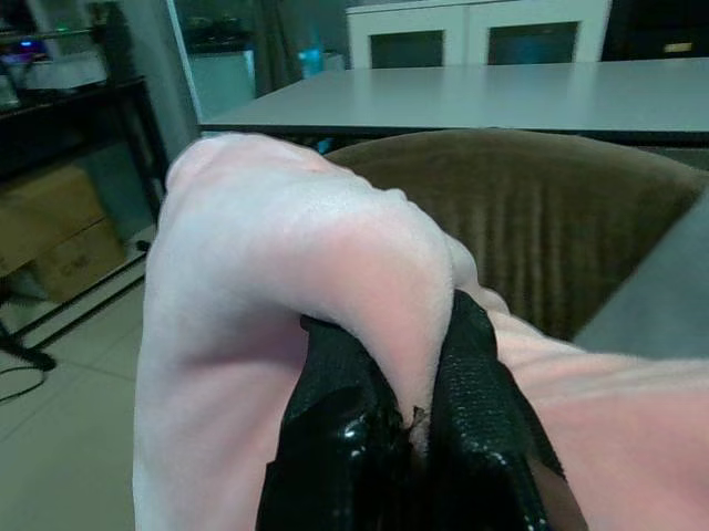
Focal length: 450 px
From the viewpoint of this photo, the point at (198, 319) is 4.0 inches away.
From the viewpoint, the point at (619, 403) is farther than the point at (423, 435) by approximately 1.2 inches.
The photo places the point at (157, 326) at a depth of 4.4 inches.
